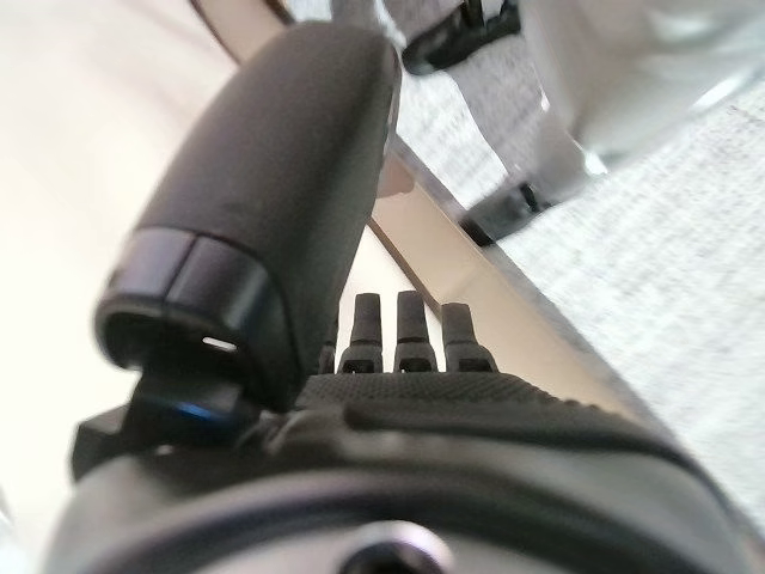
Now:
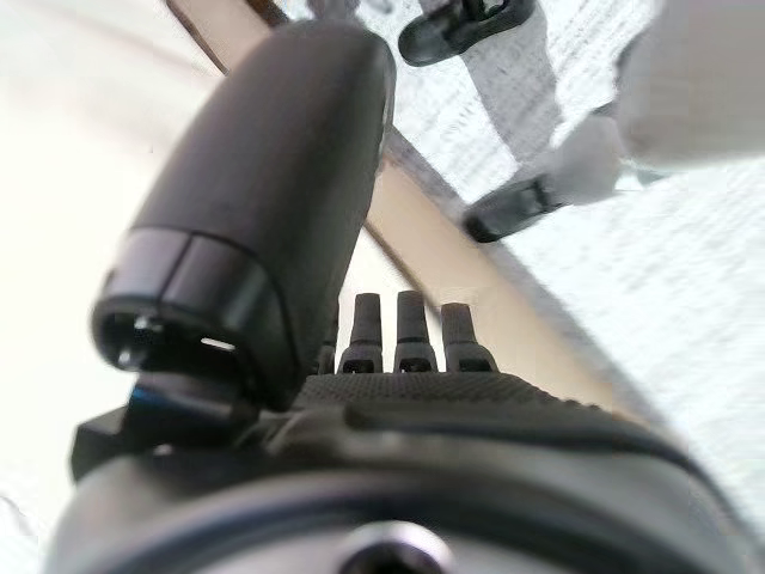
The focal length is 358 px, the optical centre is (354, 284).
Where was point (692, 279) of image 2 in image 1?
[688, 286]
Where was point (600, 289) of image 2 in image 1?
[595, 296]
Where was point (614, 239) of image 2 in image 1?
[608, 245]
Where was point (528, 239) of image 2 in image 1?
[523, 242]
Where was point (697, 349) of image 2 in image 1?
[696, 359]
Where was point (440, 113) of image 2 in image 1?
[435, 116]
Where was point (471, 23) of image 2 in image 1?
[470, 32]
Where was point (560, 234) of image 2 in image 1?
[553, 239]
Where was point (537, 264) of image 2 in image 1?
[532, 268]
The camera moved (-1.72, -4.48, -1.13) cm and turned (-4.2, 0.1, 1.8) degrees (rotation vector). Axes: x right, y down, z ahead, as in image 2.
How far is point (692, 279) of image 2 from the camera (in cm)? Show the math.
Match in image 1: (688, 286)
Lens distortion: small
Corrected for the turn = (688, 286) rotated by (4.2, -0.1, -1.8) degrees = (687, 249)
Disparity in y = 249 - 279 = -30 px
Pixels from centre = 249 - 284 = -35 px
Depth = (focal length * move down - pixels from centre * move ahead) / disparity = (358 * (-4.48) - (-35) * (-1.13)) / (-30) = (-1603.84 - 39.55) / (-30) = -1643.39 / (-30) = 54.8 cm
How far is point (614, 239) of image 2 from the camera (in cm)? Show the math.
Match in image 1: (608, 245)
Lens distortion: small
Corrected for the turn = (608, 245) rotated by (4.2, -0.1, -1.8) degrees = (608, 210)
Disparity in y = 210 - 239 = -29 px
Pixels from centre = 210 - 284 = -74 px
Depth = (focal length * move down - pixels from centre * move ahead) / disparity = (358 * (-4.48) - (-74) * (-1.13)) / (-29) = (-1603.84 - 83.62) / (-29) = -1687.46 / (-29) = 58.2 cm
